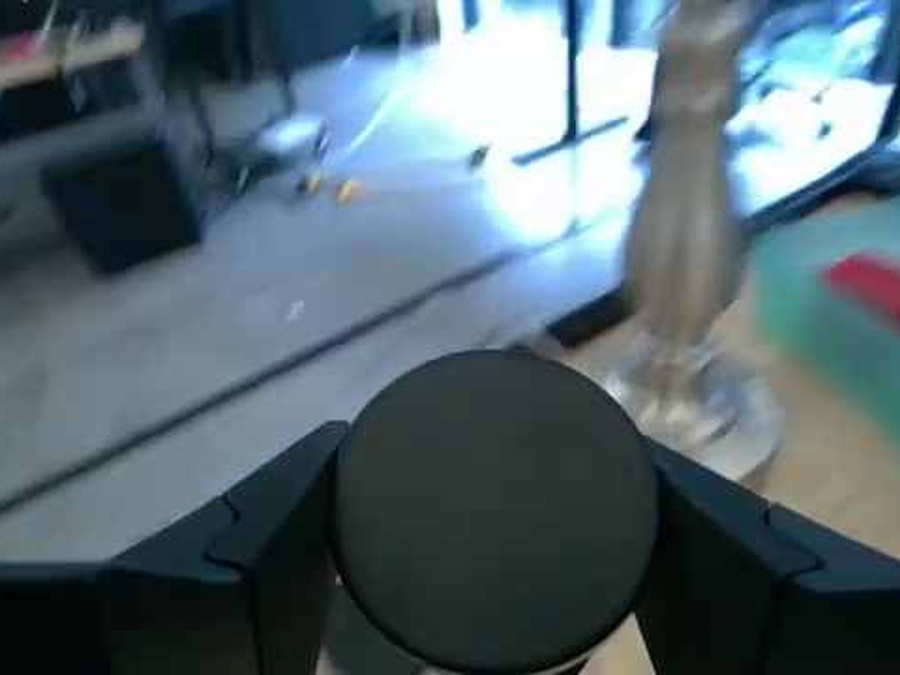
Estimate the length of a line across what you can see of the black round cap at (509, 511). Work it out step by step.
Actual size: about 4.3 cm
Opposite edges: (334, 511), (657, 511)
Apparent size = 657 - 334 = 323 px
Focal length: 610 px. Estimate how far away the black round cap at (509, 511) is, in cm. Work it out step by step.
Depth = focal length * actual size / apparent size = 610 * 4.3 / 323 = 8.1 cm
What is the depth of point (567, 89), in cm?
287.9
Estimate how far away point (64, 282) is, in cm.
265.0
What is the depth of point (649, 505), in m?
0.080
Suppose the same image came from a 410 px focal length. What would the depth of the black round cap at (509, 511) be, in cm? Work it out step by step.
Depth = focal length * actual size / apparent size = 410 * 4.3 / 323 = 5.5 cm
